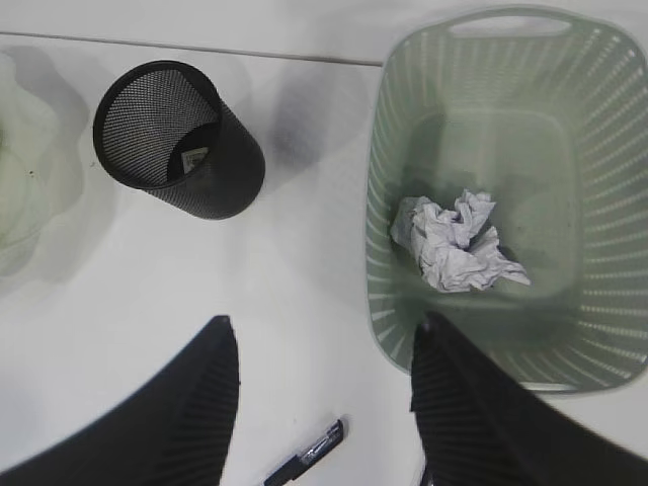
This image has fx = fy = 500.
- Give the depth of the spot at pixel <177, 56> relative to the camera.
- It's roughly 16.8 inches from the lens.
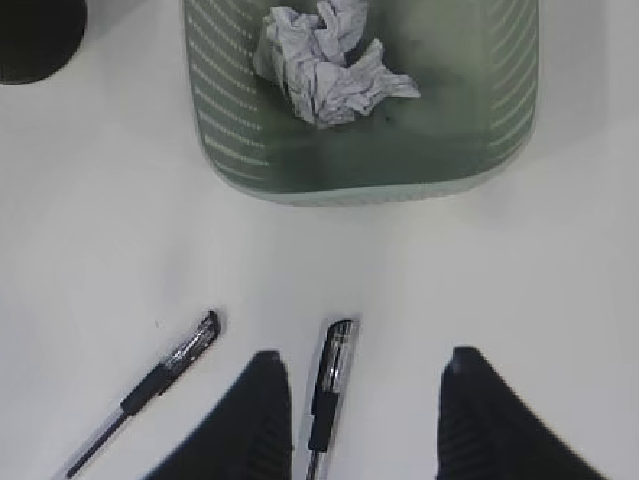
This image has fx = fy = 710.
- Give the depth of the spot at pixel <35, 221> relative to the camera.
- It's roughly 16.4 inches from the lens.
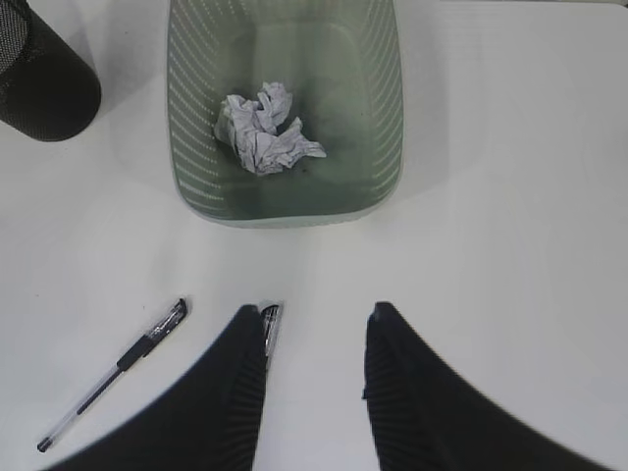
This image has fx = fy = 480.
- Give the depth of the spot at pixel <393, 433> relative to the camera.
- It's roughly 3.5 inches from the lens.
